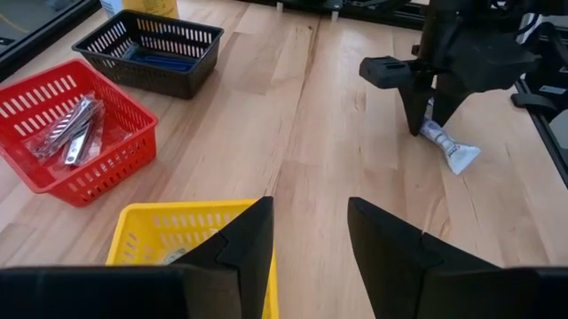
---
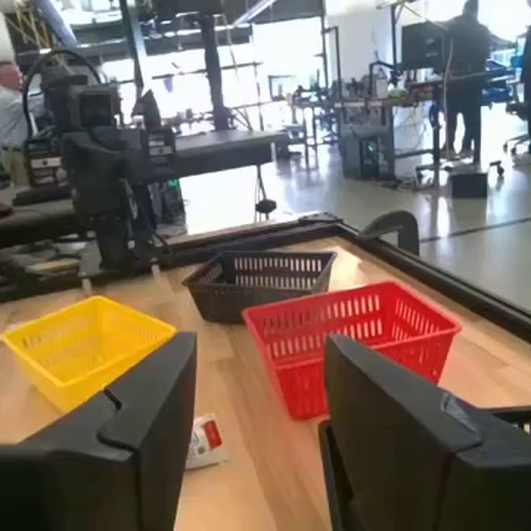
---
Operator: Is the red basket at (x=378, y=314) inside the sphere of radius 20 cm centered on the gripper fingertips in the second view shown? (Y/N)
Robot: N
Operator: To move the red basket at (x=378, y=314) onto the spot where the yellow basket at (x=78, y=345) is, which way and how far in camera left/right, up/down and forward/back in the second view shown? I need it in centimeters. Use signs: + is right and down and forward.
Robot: (-30.4, +3.8, +5.1)
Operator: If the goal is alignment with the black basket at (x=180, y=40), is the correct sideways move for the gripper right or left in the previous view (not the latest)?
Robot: left
